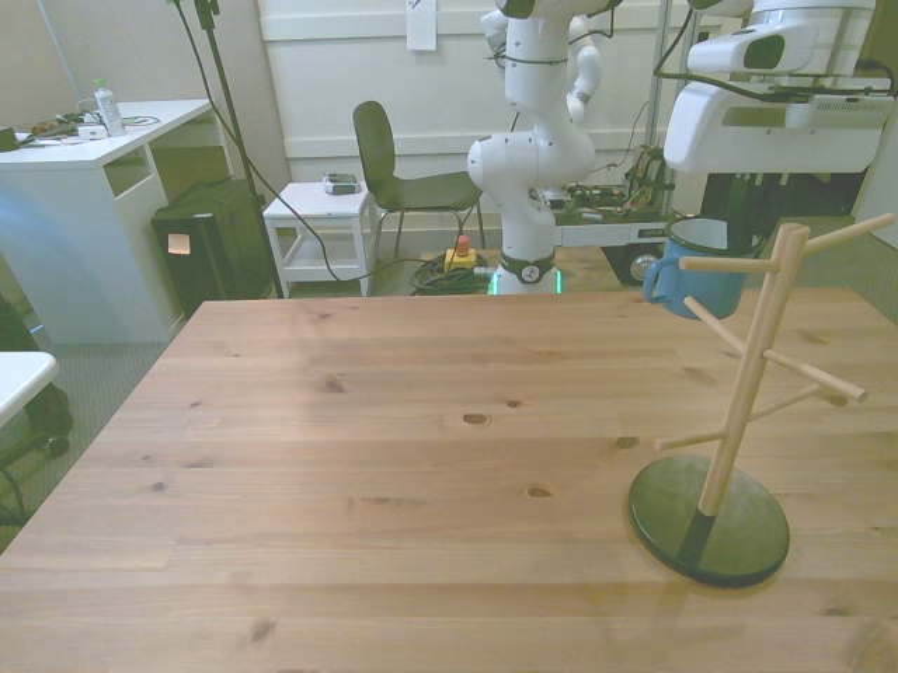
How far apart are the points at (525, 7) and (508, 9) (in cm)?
2.5
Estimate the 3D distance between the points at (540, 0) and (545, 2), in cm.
0.8
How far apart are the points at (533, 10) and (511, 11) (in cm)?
3.4
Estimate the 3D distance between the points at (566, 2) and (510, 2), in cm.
8.6
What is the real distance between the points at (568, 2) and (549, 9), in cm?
3.0
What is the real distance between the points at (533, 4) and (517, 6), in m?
0.025
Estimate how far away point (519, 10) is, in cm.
81.5
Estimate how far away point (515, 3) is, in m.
0.800
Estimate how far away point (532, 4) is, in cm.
80.6
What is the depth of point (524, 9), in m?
0.811
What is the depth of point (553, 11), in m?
0.832
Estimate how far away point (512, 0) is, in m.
0.797
